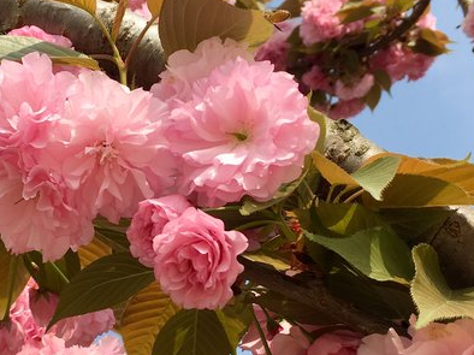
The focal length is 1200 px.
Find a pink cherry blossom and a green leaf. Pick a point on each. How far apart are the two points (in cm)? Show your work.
Pink cherry blossom: at (233, 126), depth ≈ 36.2 cm
Green leaf: at (6, 53), depth ≈ 39.3 cm
Offset across the image ≈ 7.8 cm
Depth offset = 39.3 - 36.2 = 3.1 cm
Straight-line distance = sqrt(offset across the image^2 + depth offset^2) = sqrt(7.8^2 + 3.1^2) = 8.4 cm
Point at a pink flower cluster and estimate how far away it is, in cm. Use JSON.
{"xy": [134, 154], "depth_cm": 36.3}
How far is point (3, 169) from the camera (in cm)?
37.0
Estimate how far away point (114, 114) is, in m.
0.358
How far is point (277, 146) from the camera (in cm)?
35.6
